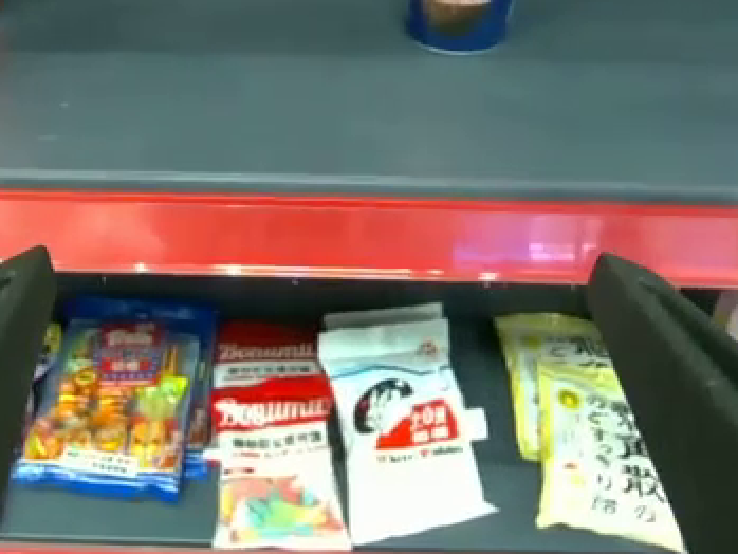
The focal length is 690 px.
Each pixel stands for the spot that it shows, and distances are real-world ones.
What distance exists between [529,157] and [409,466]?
0.38 meters

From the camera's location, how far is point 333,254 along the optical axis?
1.125ft

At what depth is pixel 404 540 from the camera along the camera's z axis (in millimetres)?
641

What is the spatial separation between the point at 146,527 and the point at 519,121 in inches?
18.69

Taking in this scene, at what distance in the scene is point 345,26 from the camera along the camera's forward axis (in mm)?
475

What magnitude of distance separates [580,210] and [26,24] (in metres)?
0.38

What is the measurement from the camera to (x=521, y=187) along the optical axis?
355 millimetres

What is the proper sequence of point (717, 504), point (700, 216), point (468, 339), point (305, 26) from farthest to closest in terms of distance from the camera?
point (468, 339)
point (305, 26)
point (700, 216)
point (717, 504)

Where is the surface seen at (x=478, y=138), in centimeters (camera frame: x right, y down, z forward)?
(5.6, -7.3, 38.4)

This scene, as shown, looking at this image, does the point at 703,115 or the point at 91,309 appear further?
the point at 91,309

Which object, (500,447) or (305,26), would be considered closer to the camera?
(305,26)

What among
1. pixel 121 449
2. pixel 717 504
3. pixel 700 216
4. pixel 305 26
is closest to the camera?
pixel 717 504

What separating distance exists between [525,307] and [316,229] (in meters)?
0.54

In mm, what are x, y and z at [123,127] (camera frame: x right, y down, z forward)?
(-135, -81, 367)

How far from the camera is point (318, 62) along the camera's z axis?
436 millimetres

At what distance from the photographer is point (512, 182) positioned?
0.36 m

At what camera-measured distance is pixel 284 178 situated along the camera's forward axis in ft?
1.13

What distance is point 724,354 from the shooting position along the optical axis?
108mm

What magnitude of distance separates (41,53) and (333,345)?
39.8 centimetres

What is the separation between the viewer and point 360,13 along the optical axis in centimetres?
49.0

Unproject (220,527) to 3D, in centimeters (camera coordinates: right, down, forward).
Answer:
(-13.8, 23.1, 61.8)

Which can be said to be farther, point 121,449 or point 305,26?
point 121,449

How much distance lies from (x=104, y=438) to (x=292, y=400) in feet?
0.61
